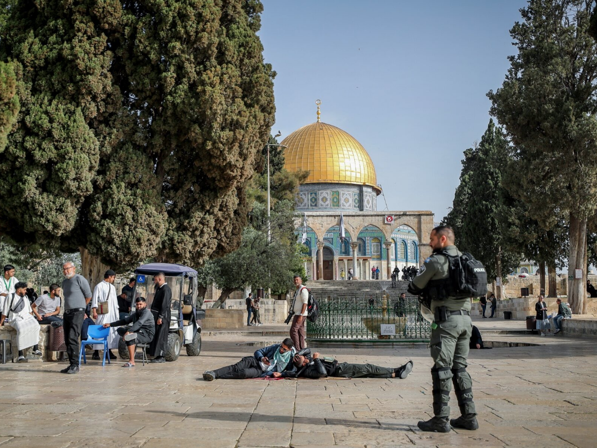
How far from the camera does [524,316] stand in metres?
24.6

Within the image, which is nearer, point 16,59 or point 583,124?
point 16,59

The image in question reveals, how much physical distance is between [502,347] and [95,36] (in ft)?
34.6

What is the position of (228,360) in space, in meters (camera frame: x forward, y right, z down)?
(10.15, -1.11, 2.15)

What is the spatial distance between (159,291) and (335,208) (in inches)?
1685

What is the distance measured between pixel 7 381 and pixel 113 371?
154 centimetres

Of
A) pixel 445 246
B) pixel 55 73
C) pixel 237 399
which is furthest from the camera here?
pixel 55 73

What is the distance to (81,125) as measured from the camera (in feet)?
38.5

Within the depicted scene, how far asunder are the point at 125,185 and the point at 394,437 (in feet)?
30.5

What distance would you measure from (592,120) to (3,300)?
14.7m

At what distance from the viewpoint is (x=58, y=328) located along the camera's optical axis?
962cm

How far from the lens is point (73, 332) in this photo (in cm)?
806

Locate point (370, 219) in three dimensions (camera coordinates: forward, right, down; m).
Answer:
(49.25, 5.48, -0.37)

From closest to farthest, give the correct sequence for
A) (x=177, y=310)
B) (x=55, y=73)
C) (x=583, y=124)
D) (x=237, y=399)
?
(x=237, y=399) → (x=177, y=310) → (x=55, y=73) → (x=583, y=124)

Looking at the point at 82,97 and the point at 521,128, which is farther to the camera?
the point at 521,128

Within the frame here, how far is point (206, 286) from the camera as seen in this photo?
880 inches

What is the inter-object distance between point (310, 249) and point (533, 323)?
104ft

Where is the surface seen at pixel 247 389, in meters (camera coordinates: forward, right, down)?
(6.57, -0.52, 1.69)

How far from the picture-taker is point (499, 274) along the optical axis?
32016 mm

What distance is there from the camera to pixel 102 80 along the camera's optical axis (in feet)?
39.6

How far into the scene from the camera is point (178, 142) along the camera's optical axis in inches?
515

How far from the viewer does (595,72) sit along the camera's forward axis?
1832 centimetres

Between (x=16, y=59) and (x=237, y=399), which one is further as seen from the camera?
(x=16, y=59)
